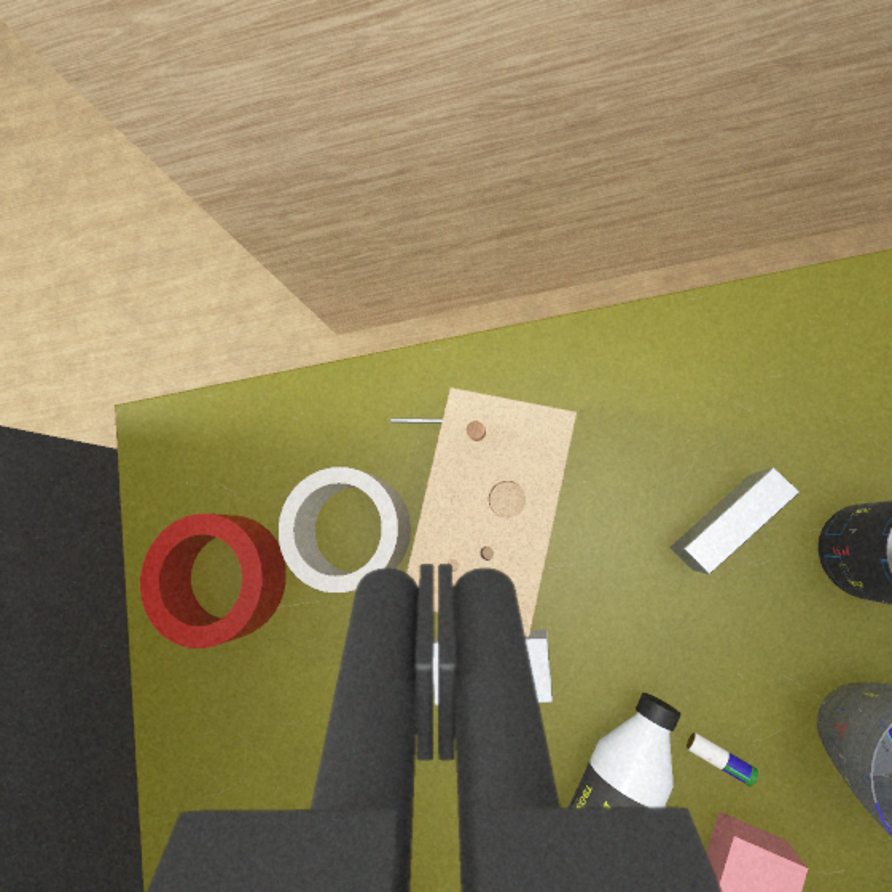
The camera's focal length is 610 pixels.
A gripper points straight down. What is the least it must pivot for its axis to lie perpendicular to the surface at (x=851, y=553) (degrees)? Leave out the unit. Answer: 90
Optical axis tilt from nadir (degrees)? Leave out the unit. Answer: 13
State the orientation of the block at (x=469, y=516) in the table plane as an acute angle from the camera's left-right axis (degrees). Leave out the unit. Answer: 77
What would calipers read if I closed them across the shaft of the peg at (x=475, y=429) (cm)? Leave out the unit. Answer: 1.4
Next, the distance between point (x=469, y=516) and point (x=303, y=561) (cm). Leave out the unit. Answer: 14.6
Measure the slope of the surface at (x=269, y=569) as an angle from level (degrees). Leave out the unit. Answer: 90
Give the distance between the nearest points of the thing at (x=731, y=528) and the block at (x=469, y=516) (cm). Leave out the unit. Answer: 9.6
